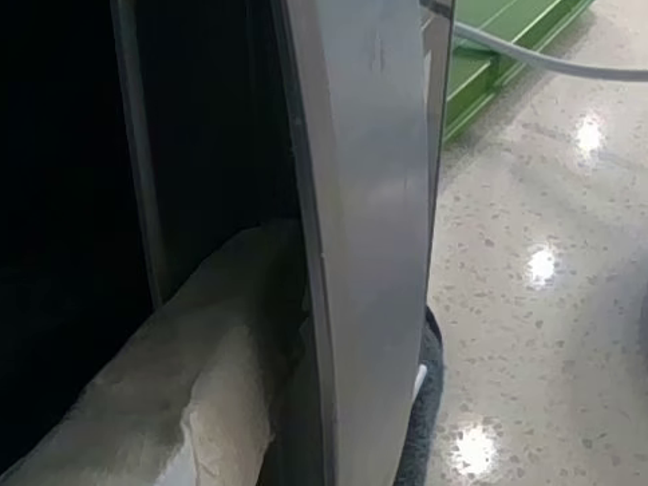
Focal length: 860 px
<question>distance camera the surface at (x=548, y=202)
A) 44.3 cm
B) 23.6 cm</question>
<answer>A)</answer>
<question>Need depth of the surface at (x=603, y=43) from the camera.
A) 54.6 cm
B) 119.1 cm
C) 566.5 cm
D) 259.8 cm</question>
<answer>A)</answer>
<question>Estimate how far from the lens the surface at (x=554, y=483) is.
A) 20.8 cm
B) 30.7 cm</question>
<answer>B)</answer>
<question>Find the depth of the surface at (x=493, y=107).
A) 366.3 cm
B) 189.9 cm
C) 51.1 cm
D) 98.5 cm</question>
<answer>C)</answer>
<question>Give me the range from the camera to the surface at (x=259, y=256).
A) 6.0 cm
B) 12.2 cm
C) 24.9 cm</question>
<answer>B)</answer>
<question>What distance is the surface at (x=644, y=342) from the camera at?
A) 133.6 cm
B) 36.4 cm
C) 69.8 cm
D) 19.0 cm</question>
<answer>B)</answer>
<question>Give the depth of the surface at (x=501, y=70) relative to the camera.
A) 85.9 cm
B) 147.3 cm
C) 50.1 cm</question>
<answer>C)</answer>
